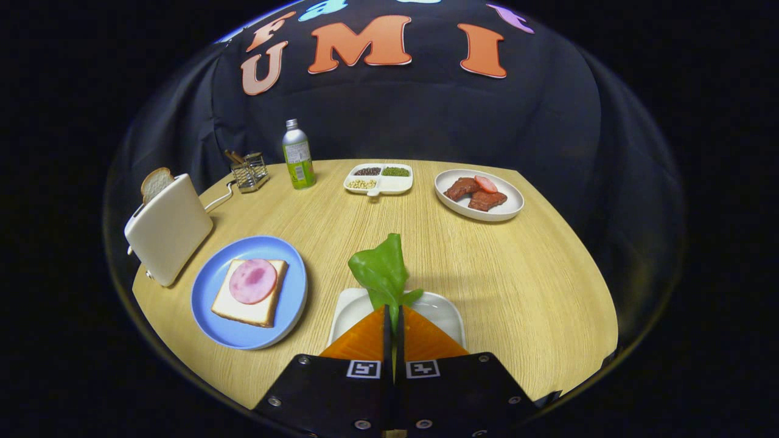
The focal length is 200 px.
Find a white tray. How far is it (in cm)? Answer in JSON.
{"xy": [391, 184], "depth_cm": 44.6}
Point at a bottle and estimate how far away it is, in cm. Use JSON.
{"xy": [296, 140], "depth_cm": 37.6}
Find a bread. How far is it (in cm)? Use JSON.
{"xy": [250, 314], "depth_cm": 16.9}
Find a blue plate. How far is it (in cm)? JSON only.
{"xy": [258, 336], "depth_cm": 15.5}
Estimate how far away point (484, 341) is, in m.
0.169
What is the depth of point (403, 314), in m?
0.127
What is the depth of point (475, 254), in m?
0.286
